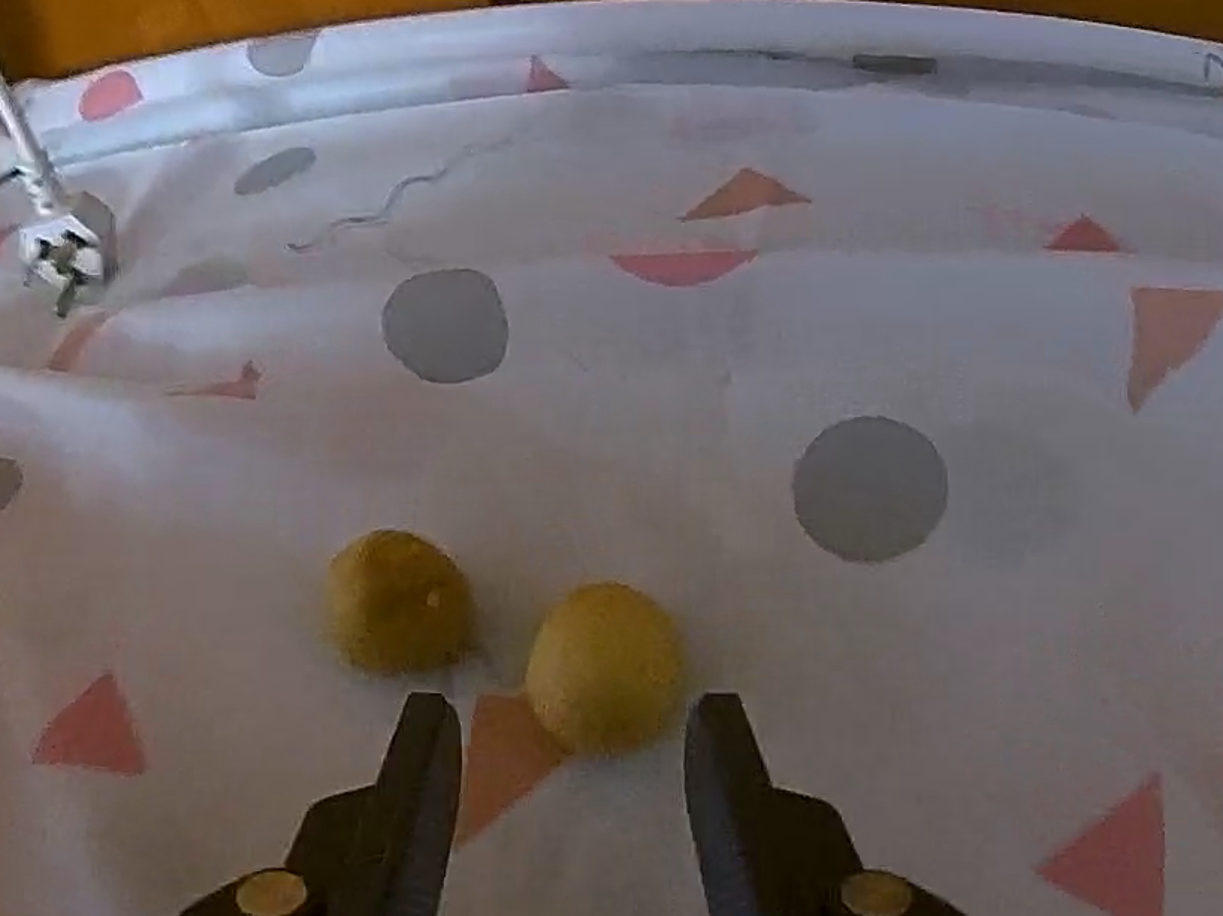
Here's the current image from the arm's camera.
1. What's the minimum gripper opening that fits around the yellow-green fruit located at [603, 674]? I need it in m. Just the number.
0.025
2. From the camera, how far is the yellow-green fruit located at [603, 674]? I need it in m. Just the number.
0.140
